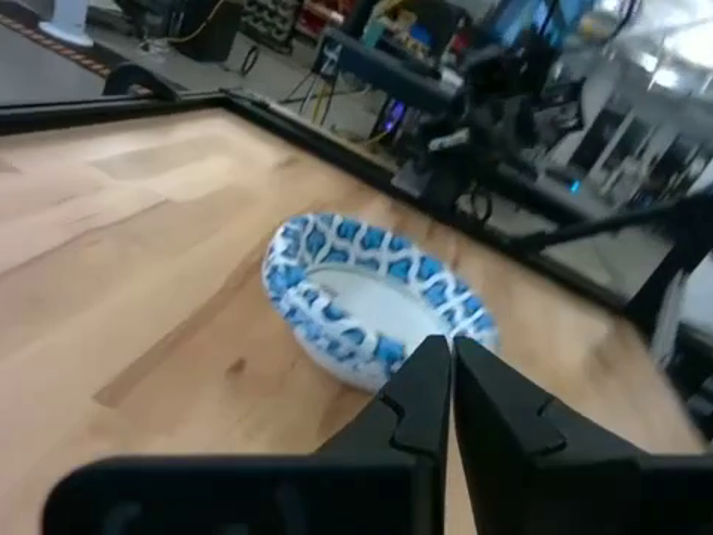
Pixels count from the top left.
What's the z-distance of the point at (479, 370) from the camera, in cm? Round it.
8
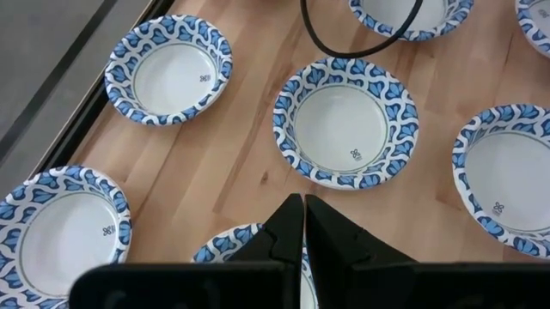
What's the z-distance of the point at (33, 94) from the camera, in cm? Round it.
157
